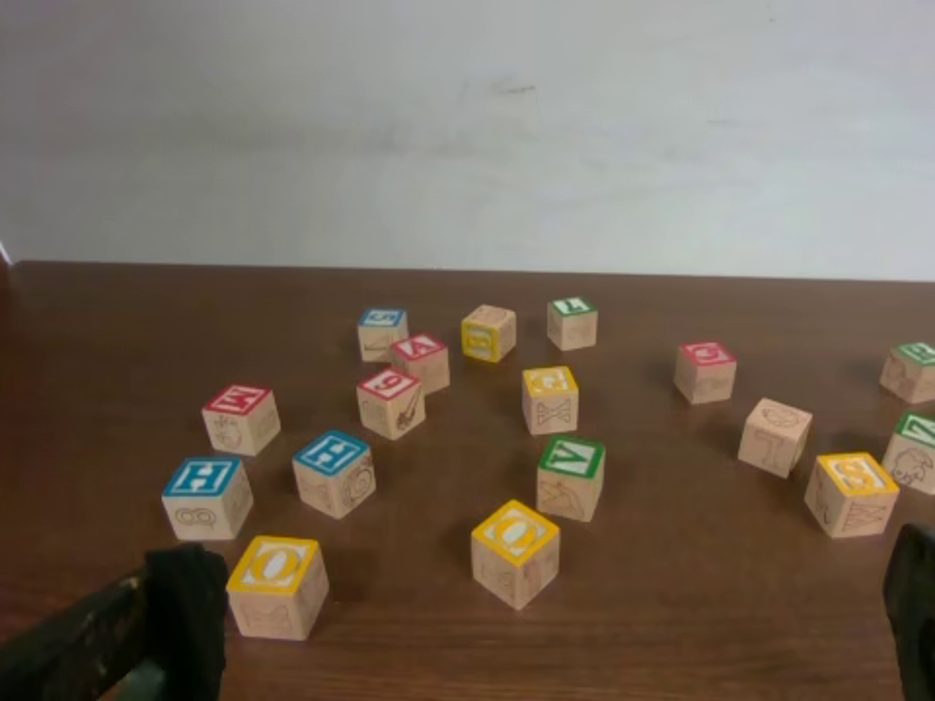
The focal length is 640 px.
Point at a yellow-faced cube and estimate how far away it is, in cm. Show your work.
Pixel: (854, 489)
Opposite edges: (852, 454), (852, 536)
Apparent size = 536 - 454 = 82 px
Real size: about 4.3 cm
Depth = focal length * real size / apparent size = 640 * 4.3 / 82 = 33.6 cm
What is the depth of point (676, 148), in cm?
57.3
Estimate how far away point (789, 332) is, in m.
0.53
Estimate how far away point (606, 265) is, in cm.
63.4
